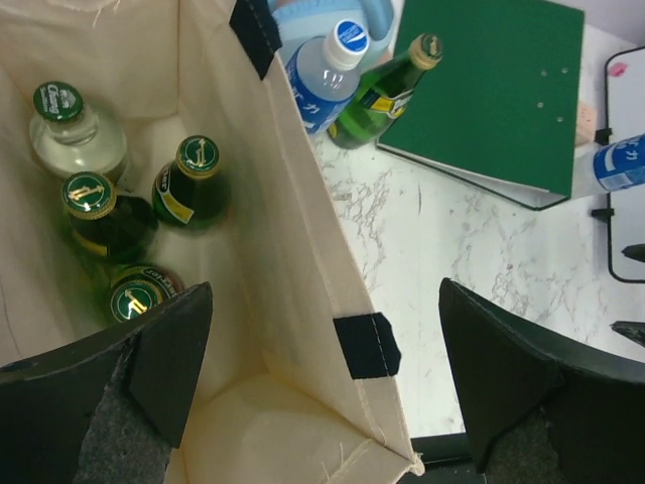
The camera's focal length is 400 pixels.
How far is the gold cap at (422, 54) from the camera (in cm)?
33.5
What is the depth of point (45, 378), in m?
0.064
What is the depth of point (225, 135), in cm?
32.9
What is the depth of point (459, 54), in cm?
56.6
